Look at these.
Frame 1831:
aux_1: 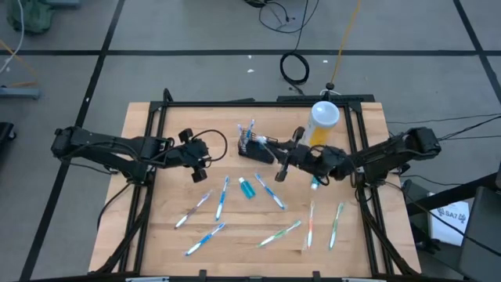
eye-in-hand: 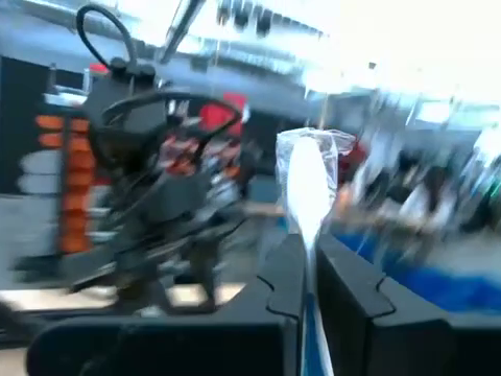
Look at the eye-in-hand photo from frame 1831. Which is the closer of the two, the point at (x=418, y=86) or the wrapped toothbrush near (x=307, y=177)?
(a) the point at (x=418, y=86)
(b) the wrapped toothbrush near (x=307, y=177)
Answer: b
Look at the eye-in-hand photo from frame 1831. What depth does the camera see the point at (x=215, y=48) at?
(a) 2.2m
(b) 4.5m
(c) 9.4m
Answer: b
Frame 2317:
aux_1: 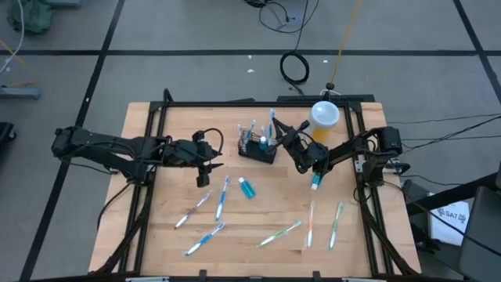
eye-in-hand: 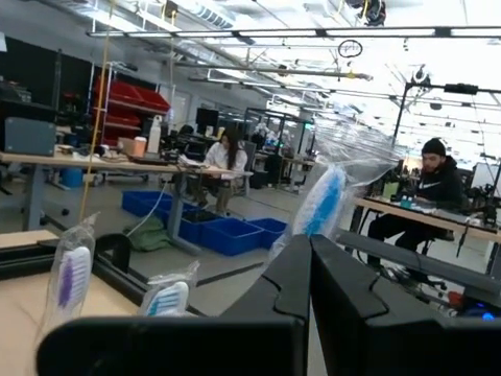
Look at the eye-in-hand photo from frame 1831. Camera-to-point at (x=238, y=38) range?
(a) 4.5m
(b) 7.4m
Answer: a
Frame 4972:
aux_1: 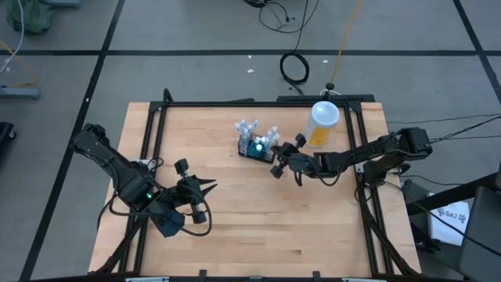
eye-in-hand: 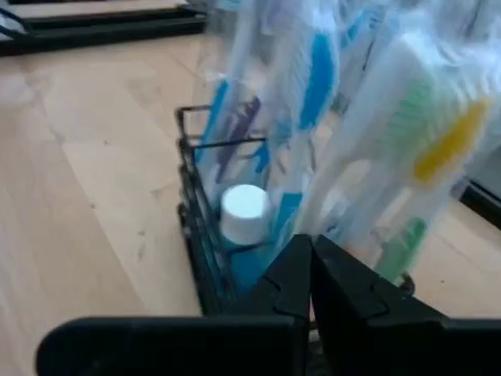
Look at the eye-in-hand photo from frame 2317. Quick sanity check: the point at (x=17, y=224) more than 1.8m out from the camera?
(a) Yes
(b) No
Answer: a
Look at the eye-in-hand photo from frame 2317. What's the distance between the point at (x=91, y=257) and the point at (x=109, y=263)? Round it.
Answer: 0.4m
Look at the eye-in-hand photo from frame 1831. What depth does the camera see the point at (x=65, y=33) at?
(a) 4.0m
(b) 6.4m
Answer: a
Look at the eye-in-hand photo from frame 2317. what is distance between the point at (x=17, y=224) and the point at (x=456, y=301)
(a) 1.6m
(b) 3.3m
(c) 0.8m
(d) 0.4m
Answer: b
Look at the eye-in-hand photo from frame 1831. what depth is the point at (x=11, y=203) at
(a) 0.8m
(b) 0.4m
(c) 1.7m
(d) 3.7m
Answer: d
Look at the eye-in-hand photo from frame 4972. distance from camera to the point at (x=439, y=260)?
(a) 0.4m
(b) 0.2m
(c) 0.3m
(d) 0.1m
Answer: c
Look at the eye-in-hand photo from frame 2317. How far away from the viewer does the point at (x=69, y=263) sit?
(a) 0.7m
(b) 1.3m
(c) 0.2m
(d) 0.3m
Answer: c
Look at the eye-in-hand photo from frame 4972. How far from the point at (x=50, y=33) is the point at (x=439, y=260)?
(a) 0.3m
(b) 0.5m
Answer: b
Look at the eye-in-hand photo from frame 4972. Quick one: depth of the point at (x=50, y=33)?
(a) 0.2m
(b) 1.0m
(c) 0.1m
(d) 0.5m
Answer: d
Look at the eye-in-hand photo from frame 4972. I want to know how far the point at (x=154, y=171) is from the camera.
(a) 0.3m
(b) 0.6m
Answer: a
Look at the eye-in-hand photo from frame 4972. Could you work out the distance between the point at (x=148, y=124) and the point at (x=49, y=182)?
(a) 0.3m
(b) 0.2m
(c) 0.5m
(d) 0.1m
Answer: d
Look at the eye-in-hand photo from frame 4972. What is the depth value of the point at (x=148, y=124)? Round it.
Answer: 0.4m
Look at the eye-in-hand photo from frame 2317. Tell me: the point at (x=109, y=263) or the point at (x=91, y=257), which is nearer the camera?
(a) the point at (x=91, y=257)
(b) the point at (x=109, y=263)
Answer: a
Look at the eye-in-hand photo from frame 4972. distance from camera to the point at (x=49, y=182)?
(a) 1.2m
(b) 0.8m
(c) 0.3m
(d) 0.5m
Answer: c
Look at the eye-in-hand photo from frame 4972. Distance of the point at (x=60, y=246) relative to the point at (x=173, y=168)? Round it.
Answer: 0.1m
